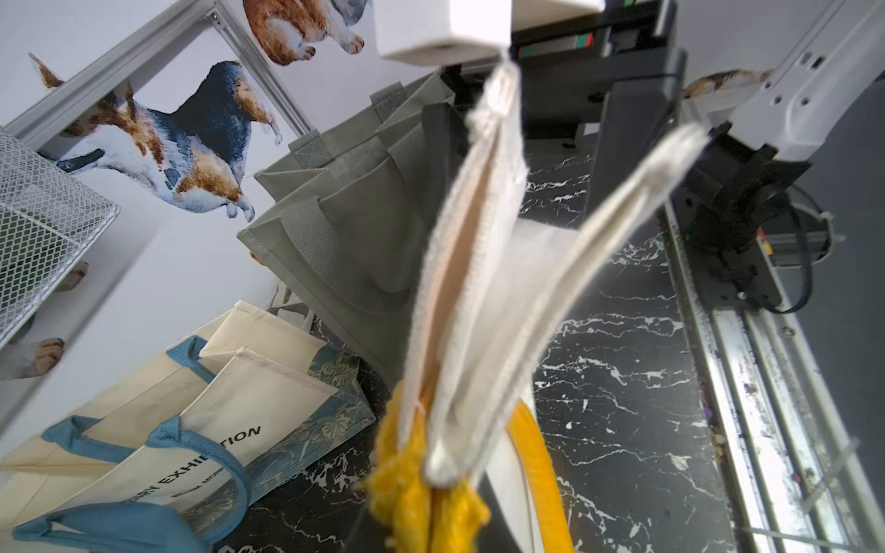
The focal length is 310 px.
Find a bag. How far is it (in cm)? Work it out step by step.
Location: (247, 402)
Edge pixels: (132, 372), (234, 527)
Apparent size = √((234 - 132)² + (527 - 372)²) = 186 px
Actual size ≈ 19.2 cm
Distance = focal length × actual size / apparent size = 310 × 19.2 / 186 = 32.0 cm
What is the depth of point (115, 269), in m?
0.46
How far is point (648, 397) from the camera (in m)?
0.36
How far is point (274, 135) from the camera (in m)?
0.72
